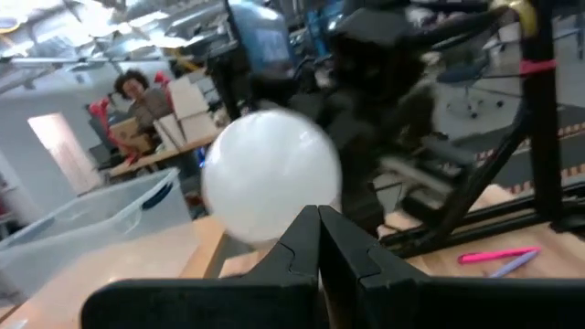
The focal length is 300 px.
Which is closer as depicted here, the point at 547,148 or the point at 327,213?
the point at 327,213

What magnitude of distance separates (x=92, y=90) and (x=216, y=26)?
2334mm

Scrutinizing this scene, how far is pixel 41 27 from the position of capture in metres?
3.887

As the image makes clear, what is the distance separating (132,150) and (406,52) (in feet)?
8.306

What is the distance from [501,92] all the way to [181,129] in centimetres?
401.6

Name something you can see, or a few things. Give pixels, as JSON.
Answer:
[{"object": "person", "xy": [137, 92]}]

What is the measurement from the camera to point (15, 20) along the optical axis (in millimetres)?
3743

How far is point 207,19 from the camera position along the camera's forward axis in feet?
16.679

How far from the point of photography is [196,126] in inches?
90.28

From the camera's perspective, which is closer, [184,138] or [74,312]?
[74,312]

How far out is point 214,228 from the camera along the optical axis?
1035 mm

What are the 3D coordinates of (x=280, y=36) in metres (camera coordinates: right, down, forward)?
(-0.059, -0.526, 1.178)

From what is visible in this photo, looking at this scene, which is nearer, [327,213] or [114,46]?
[327,213]

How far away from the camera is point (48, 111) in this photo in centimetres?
453.5

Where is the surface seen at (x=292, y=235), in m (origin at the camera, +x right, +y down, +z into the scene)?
(-0.001, 0.018, 0.077)

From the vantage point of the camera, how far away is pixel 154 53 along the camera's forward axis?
4.995 m

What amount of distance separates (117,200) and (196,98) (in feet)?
4.765

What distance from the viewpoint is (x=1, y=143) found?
4.166 m
